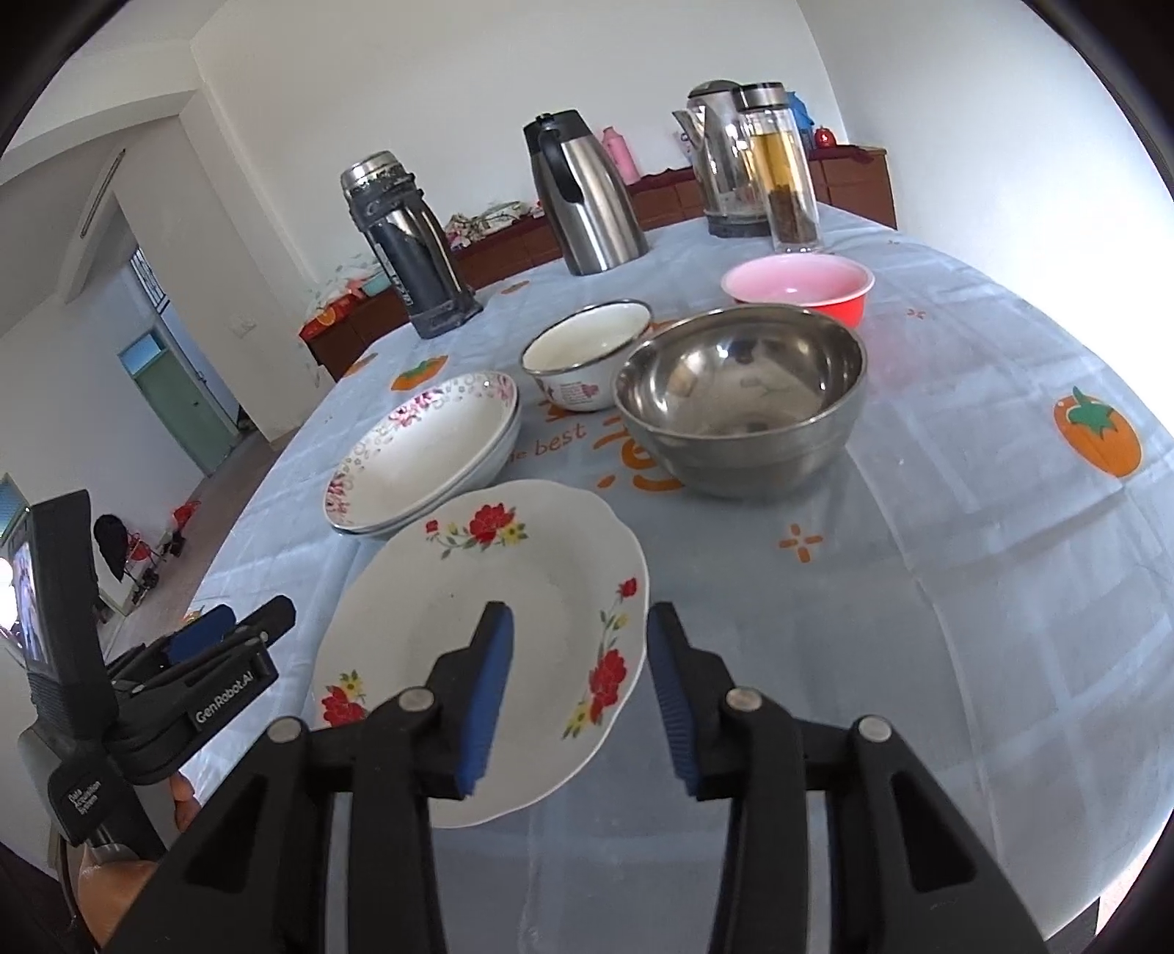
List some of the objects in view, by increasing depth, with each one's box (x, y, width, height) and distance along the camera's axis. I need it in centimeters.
white floral plate: [312, 480, 336, 348]; 20.8 cm
stainless steel bowl: [614, 305, 253, 193]; 22.4 cm
pink plastic bowl: [721, 253, 154, 74]; 27.4 cm
glass tea bottle: [737, 82, 86, 170]; 34.9 cm
white enamel bowl: [519, 300, 133, 112]; 36.4 cm
white floral plate: [323, 371, 195, 163]; 36.9 cm
stainless steel electric kettle: [673, 80, 97, 158]; 48.2 cm
black thermos bottle: [341, 151, 141, 188]; 52.2 cm
stainless steel electric kettle: [523, 110, 125, 165]; 53.3 cm
brown wooden cabinet: [307, 147, 590, 233]; 152.5 cm
pink bottle: [602, 126, 39, 60]; 181.3 cm

